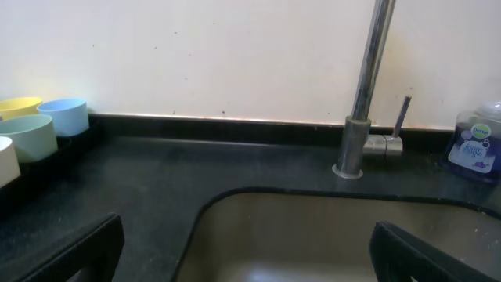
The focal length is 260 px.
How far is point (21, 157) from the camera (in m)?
0.370
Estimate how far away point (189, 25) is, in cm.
43.6
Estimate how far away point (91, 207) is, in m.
0.349
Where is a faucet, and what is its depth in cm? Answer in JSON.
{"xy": [358, 143], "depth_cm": 38.9}
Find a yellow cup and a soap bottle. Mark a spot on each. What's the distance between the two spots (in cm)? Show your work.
Yellow cup: at (18, 106), depth ~ 47.4 cm
Soap bottle: at (472, 157), depth ~ 40.9 cm
Difference in the image plane ~ 79.3 cm
Depth difference = 47.4 - 40.9 = 6.5 cm
Distance = sqrt(difference in the image plane**2 + depth difference**2) = sqrt(79.3**2 + 6.5**2) = 79.6 cm
